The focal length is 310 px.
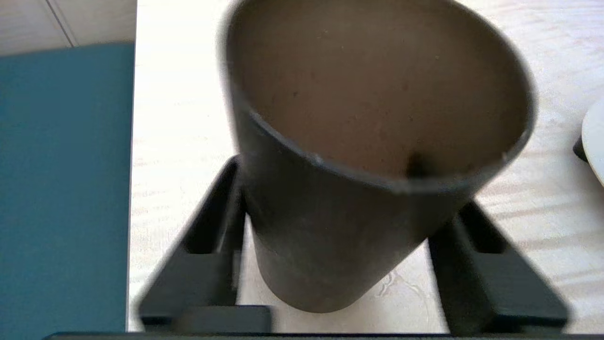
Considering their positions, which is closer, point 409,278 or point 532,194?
point 409,278

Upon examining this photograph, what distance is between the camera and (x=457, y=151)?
122 mm

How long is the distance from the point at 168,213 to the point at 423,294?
0.450 ft

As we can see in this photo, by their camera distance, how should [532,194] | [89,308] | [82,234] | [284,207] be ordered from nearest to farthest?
[284,207], [532,194], [89,308], [82,234]

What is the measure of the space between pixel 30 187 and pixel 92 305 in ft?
0.85

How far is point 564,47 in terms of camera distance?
31.3 cm

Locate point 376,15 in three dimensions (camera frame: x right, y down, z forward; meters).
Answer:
(0.032, -0.067, 0.128)

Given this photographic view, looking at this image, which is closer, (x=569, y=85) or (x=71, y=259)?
(x=569, y=85)

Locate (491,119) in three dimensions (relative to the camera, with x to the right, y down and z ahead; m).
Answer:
(0.066, -0.019, 0.105)

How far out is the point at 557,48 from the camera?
0.31 metres

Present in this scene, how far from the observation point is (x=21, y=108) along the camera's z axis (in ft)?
2.06

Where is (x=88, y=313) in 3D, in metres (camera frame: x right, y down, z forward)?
(-0.269, 0.175, 0.387)

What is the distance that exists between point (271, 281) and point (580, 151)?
225mm

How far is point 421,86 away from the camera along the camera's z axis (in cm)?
13.6

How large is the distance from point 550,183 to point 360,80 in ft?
0.49

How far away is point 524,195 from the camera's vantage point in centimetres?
18.8

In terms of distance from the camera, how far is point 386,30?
0.13 meters

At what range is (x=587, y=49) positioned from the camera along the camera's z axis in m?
0.31

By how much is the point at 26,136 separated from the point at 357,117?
695 mm

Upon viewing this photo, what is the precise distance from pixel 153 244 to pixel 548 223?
219 millimetres

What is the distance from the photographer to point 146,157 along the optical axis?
19.2cm

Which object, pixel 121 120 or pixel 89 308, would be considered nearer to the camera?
pixel 89 308

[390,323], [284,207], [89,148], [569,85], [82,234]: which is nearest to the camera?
[284,207]
